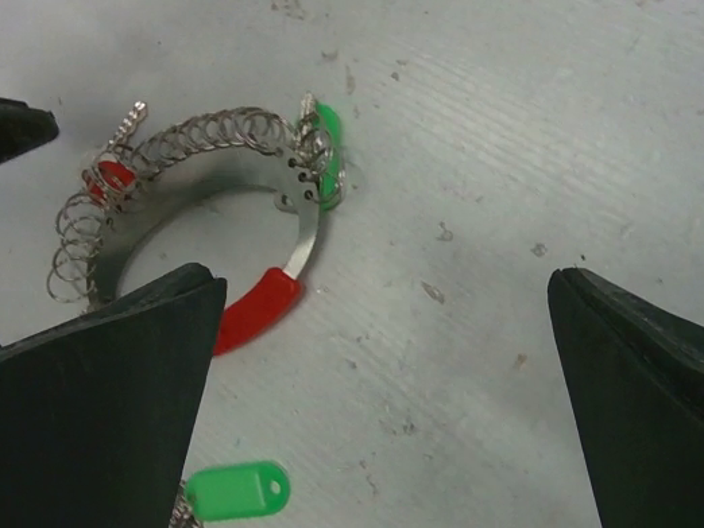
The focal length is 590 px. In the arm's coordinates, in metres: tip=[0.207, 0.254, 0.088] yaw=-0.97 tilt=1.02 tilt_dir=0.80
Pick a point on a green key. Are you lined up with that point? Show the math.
Green key: at (242, 490)
Spot straight below the gripper: (456, 275)
Offset right in the image ≈ -0.093 m
Offset up in the image ≈ -0.091 m
Image right, in the arm's axes = (cos(yaw), sin(yaw)) = (cos(-0.97), sin(-0.97)) = (0.565, -0.825)
Image up, in the arm's axes = (-sin(yaw), cos(yaw)) = (0.825, 0.565)
Move = offset right · image right + offset up · image up = -0.093 · (0.565, -0.825) + (-0.091) · (0.825, 0.565) = (-0.128, 0.025) m
New position = tip + move = (0.207, 0.254) + (-0.128, 0.025) = (0.079, 0.279) m
Length of the move = √((-0.128)² + 0.025²) = 0.130 m
Lined up (within 0.02 m)? 0.130 ≥ 0.02, so no
